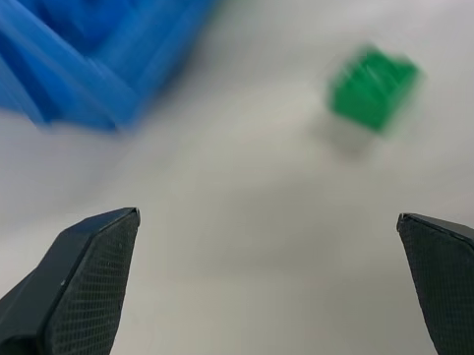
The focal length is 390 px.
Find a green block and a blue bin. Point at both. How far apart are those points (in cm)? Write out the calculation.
Green block: pixel (374, 88), depth ≈ 18.7 cm
Blue bin: pixel (54, 50), depth ≈ 17.0 cm
Difference across the image ≈ 14.7 cm
Depth difference = 18.7 - 17.0 = 1.7 cm
Total distance = sqrt(difference across the image^2 + depth difference^2) = sqrt(14.7^2 + 1.7^2) = 14.8 cm
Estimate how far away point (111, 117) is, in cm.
19.2
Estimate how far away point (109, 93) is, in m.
0.18
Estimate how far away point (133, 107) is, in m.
0.19
